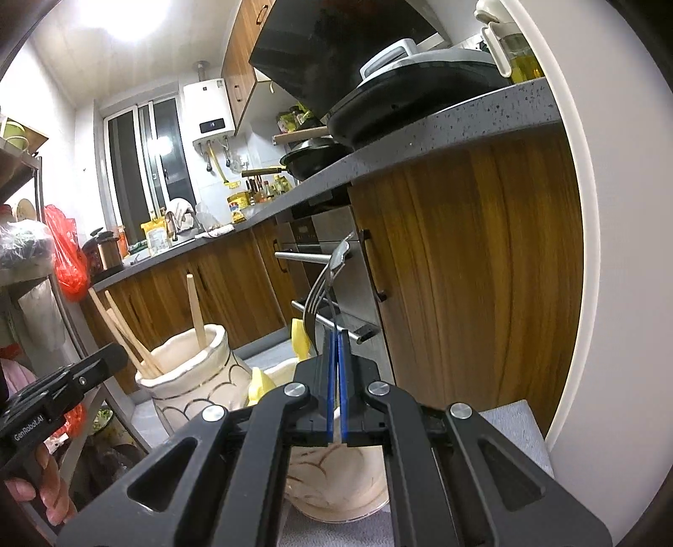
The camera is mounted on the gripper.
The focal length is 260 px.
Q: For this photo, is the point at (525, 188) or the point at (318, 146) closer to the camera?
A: the point at (525, 188)
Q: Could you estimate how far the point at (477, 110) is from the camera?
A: 19.4cm
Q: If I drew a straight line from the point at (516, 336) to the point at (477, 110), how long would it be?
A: 28.2cm
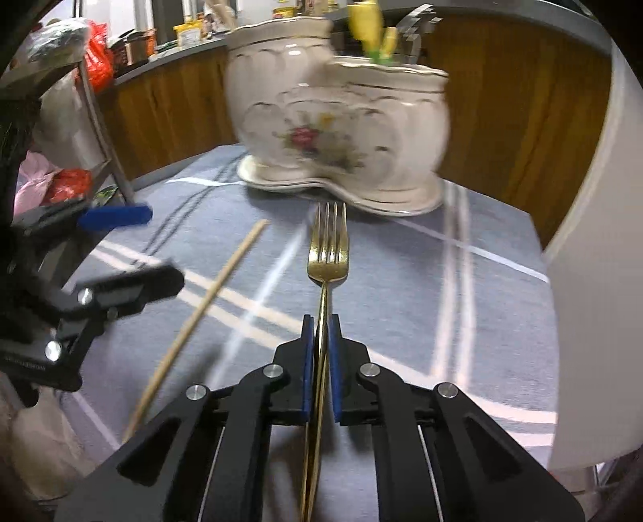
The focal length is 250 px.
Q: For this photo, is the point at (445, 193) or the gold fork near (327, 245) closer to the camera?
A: the gold fork near (327, 245)
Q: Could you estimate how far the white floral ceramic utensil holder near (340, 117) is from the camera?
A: 13.3cm
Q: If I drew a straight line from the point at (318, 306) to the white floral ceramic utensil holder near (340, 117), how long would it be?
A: 11.8cm
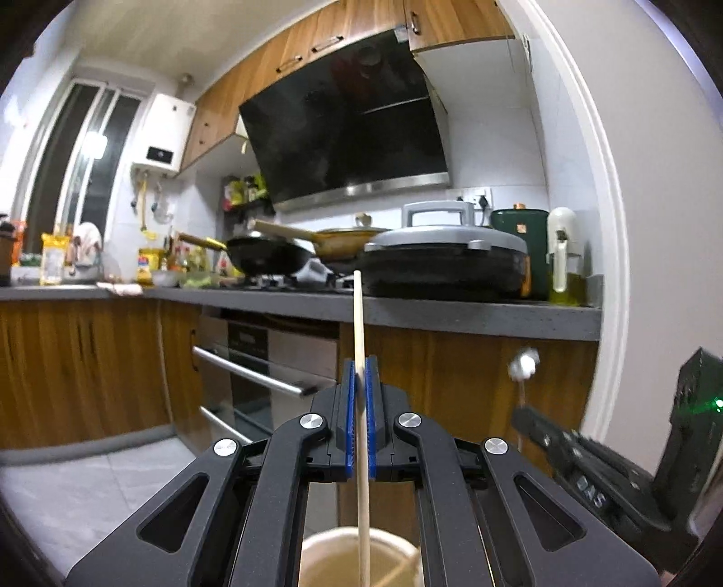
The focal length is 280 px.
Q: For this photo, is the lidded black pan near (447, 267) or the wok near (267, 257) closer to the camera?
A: the lidded black pan
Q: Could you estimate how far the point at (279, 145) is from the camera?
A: 109.9cm
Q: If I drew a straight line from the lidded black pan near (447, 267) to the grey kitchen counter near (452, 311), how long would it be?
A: 6.3cm
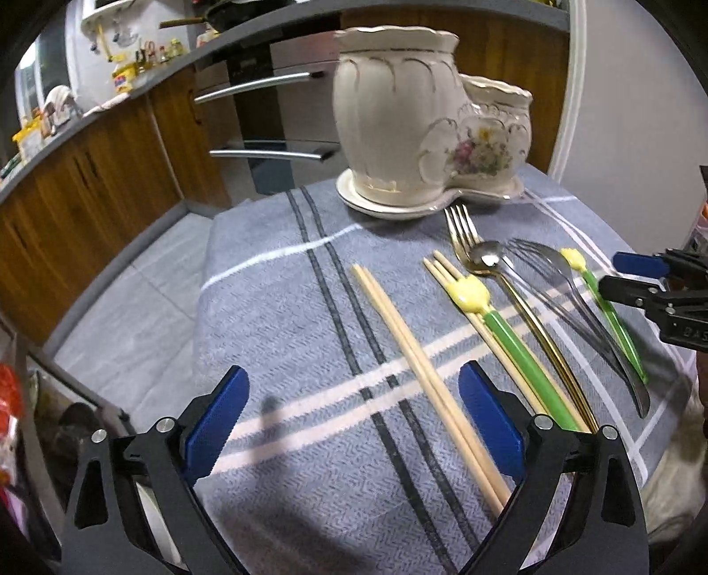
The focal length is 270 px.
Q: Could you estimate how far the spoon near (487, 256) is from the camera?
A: 17.8cm
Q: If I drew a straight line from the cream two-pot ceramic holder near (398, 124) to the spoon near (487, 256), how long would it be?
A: 10.9cm
